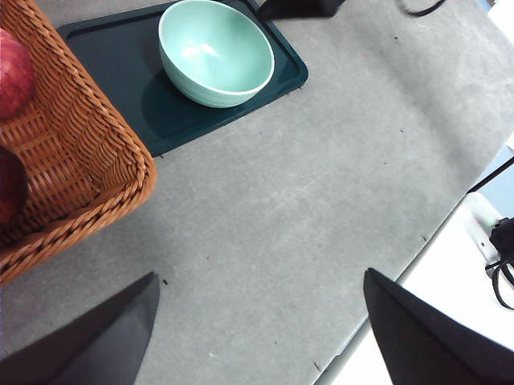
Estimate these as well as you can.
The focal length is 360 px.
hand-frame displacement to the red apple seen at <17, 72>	18 centimetres left, 6 centimetres up, 17 centimetres forward.
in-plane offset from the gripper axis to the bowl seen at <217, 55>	5 centimetres left, 7 centimetres up.
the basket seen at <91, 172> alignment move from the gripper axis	15 centimetres left, 2 centimetres down.
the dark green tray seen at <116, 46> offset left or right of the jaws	16 centimetres left.
